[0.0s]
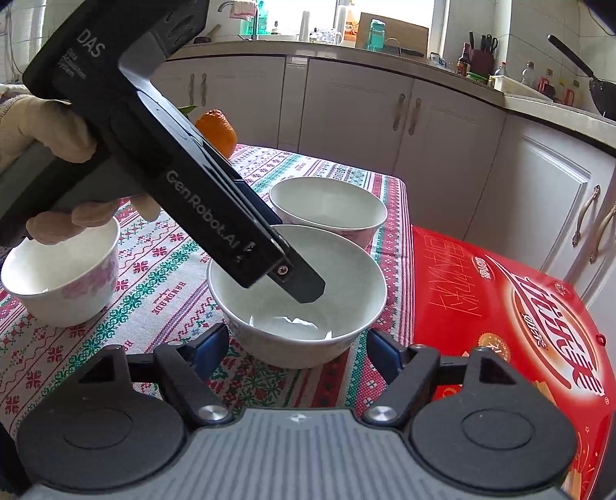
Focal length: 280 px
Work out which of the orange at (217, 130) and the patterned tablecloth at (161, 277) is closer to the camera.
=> patterned tablecloth
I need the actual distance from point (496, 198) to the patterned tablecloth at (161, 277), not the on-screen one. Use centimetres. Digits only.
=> 103.3
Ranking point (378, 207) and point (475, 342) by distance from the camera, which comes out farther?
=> point (378, 207)
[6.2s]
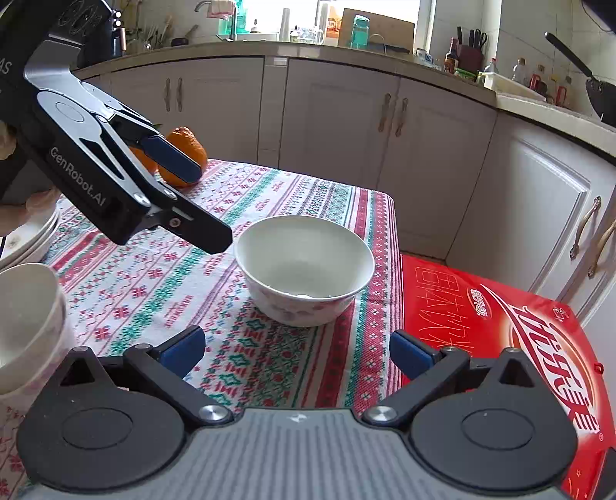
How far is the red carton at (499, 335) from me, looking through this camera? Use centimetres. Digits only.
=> 24.8
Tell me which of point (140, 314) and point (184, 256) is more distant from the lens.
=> point (184, 256)
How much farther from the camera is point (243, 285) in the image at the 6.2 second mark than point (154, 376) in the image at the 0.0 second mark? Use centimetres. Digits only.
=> 17.8
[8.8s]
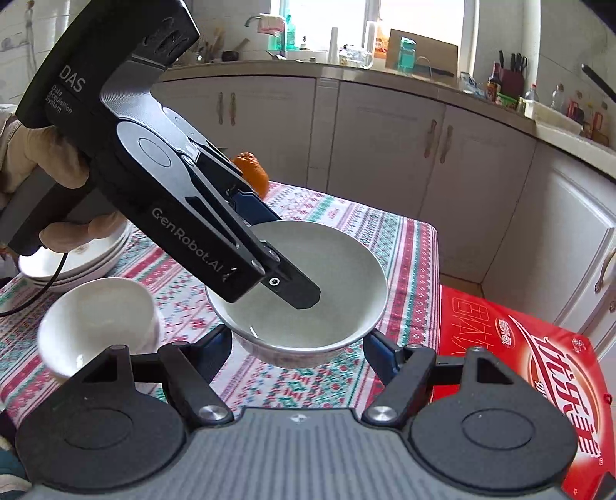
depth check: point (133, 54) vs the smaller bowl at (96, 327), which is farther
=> smaller bowl at (96, 327)
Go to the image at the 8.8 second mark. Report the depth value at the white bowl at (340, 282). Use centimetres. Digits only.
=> 18.3
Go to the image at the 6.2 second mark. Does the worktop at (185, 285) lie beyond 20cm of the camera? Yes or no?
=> Yes
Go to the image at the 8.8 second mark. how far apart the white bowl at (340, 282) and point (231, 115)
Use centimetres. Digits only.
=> 110.2
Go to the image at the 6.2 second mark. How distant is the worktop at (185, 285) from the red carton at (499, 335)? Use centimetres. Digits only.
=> 32.9
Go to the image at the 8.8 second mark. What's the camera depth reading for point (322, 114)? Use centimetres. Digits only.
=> 93.6
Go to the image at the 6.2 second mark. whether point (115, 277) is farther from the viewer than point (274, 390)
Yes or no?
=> Yes
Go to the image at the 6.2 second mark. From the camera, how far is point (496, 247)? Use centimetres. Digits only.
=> 72.0
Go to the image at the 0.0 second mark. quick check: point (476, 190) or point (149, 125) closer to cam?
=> point (149, 125)
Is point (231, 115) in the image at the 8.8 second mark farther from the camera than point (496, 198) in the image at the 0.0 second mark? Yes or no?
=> Yes
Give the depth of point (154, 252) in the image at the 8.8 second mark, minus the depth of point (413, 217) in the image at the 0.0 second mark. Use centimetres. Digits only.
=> -72.6
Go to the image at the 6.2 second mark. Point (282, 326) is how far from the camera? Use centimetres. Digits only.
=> 22.5
